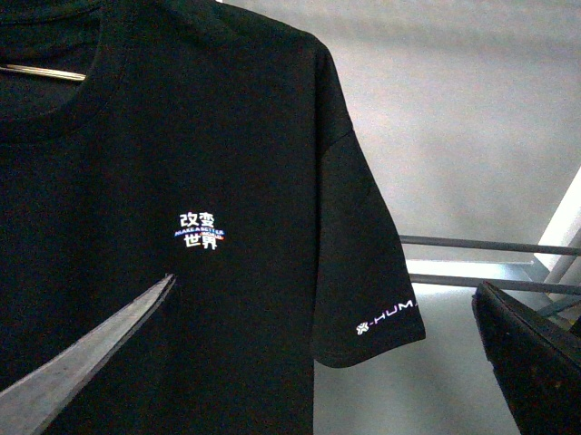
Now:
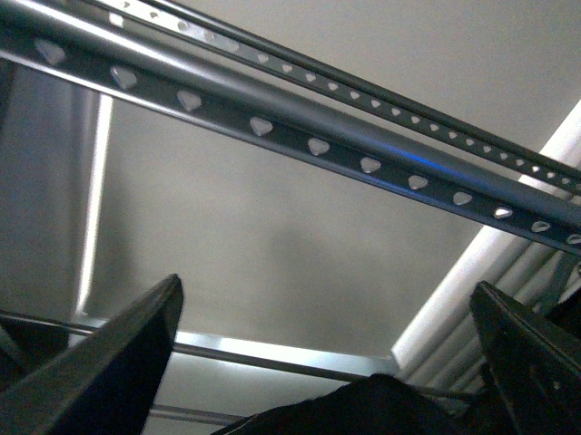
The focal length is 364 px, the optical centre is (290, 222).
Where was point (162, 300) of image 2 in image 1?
on the gripper
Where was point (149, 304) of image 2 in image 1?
on the gripper
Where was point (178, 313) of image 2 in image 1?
on the gripper
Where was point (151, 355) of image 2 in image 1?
on the gripper
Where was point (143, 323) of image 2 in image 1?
on the gripper
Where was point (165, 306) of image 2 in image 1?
on the gripper
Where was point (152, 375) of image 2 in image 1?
on the gripper
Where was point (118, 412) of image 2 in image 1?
on the gripper
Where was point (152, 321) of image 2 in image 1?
on the gripper
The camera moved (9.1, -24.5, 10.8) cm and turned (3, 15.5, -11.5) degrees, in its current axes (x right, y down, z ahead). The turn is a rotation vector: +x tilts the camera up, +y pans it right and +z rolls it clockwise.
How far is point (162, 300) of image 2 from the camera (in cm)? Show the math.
Same point in image 1: it moves with the camera, so can't triangulate
Depth by eye ~ 8.7 cm
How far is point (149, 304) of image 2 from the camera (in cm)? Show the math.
Same point in image 1: it moves with the camera, so can't triangulate
Depth by eye ~ 8.5 cm
